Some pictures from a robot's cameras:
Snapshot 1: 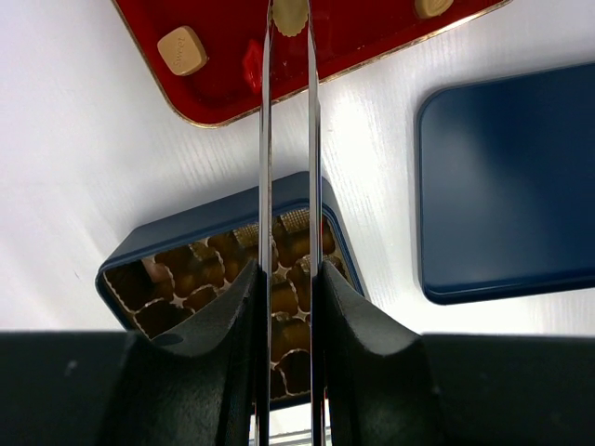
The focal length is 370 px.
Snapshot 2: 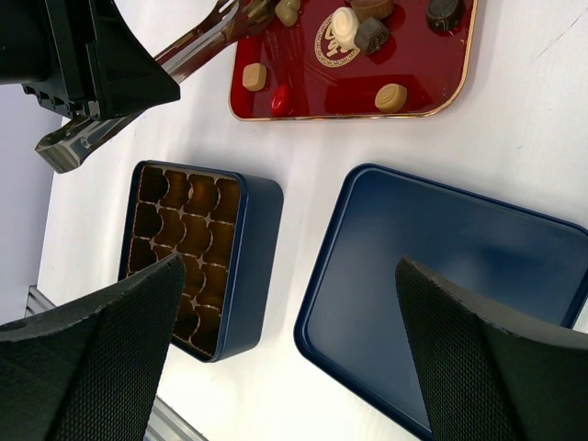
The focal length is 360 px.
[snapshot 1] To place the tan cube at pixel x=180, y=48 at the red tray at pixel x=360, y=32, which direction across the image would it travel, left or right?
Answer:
right
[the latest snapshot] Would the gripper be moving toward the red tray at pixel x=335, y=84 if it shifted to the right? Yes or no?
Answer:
Yes
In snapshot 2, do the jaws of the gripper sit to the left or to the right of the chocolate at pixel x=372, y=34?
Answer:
left
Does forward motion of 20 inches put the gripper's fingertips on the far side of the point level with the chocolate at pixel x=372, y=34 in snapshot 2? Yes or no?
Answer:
Yes
